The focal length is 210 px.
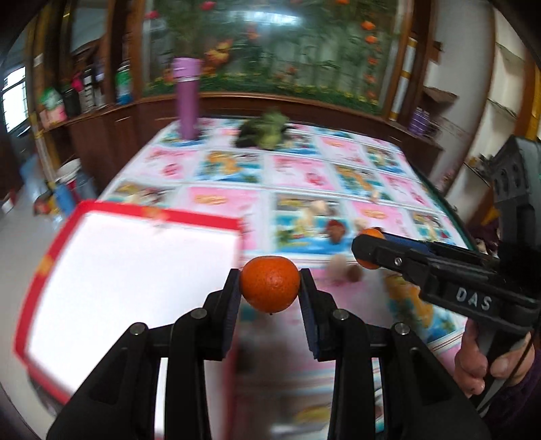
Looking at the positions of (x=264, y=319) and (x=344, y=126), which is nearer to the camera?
(x=264, y=319)

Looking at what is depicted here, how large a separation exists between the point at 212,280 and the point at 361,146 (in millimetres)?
580

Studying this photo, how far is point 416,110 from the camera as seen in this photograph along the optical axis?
1.091m

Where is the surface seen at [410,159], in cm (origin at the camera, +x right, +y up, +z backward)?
(107.2, 48.0, -124.5)

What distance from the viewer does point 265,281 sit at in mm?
100

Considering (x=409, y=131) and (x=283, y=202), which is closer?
(x=283, y=202)

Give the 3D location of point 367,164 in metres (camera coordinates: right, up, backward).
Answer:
(0.269, 0.159, -0.503)

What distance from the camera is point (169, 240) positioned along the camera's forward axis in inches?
9.59

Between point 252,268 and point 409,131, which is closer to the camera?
point 252,268

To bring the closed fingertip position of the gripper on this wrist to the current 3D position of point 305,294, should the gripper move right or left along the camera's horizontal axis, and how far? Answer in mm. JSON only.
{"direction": "right", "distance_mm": 18}

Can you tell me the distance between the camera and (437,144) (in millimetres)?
1190

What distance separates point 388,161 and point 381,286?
463mm

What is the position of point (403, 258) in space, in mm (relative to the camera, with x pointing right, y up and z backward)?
(88, -23, -114)

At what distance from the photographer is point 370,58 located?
38.06 inches

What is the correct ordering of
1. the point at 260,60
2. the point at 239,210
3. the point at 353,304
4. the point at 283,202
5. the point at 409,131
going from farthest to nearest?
the point at 409,131 > the point at 260,60 > the point at 283,202 > the point at 239,210 > the point at 353,304

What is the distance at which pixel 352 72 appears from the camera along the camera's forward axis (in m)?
1.073

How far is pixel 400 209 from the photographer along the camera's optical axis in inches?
14.66

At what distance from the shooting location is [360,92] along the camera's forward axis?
1.155 meters

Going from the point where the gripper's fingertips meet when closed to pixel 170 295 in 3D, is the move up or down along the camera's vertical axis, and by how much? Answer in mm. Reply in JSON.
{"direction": "down", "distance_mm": 40}

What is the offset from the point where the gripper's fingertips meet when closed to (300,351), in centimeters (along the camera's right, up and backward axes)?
(3.2, -9.0, -4.2)

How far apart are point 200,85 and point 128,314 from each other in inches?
52.52

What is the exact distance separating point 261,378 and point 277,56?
57.37 inches

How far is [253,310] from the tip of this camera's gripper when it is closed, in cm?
9.1

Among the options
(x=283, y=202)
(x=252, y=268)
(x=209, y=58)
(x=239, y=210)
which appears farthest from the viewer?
(x=209, y=58)

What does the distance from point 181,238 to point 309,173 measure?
0.281m

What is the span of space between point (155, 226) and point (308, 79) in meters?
1.341

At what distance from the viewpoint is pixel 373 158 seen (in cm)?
53.3
